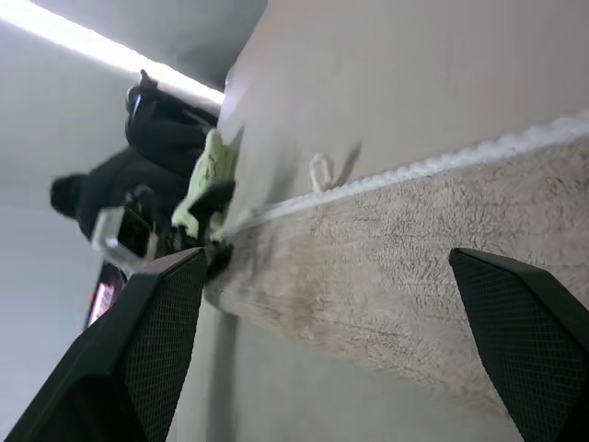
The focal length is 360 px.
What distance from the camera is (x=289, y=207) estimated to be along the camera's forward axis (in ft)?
1.071

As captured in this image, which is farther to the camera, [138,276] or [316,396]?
[316,396]

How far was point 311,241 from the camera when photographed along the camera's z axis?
0.889ft

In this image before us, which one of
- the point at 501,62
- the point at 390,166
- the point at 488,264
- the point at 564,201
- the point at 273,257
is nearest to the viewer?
the point at 488,264

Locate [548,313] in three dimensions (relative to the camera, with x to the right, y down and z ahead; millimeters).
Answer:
(46, 17, 65)

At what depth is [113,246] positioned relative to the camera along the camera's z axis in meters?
0.328

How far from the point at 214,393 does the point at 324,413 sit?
0.208 metres

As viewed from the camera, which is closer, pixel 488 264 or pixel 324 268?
pixel 488 264

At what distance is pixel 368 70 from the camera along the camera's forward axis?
0.908 ft

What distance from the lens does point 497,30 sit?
179 mm

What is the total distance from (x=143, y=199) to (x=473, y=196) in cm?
32.5

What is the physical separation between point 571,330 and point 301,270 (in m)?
0.217

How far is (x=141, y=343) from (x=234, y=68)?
83.5 cm

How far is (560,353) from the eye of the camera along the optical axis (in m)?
0.061

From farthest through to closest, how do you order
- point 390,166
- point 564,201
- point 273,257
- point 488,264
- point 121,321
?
point 273,257 > point 390,166 > point 564,201 > point 488,264 > point 121,321

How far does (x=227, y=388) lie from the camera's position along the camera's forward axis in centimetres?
35.5

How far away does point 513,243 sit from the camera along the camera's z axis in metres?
0.139

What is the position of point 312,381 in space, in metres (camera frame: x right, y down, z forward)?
(0.014, 0.102, 0.231)

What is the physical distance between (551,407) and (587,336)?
0.015m

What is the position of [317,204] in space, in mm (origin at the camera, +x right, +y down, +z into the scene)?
(21, -13, 277)

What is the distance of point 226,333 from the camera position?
39.6 centimetres

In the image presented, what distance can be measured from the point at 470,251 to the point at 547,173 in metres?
0.067

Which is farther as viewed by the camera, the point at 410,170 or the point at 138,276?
the point at 410,170
